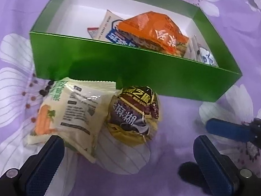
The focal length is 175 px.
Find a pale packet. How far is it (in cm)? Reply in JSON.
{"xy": [71, 115], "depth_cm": 15.0}
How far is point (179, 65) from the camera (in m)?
0.19
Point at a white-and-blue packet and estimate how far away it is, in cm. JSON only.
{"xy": [109, 31], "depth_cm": 23.1}
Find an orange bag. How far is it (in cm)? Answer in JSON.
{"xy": [154, 31], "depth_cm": 21.0}
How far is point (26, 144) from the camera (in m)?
0.14
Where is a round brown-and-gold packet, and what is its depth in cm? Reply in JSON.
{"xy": [134, 115], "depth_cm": 15.2}
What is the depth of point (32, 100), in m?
0.17
